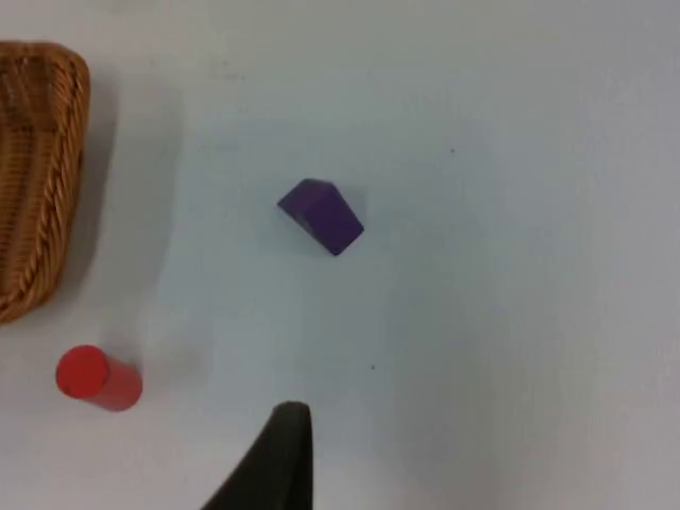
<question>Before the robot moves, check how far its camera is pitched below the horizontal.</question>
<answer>66°</answer>
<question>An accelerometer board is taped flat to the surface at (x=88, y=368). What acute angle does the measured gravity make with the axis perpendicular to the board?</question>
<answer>1°</answer>
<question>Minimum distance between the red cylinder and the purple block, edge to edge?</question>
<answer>5 inches</answer>
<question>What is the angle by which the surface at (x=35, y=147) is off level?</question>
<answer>1°</answer>
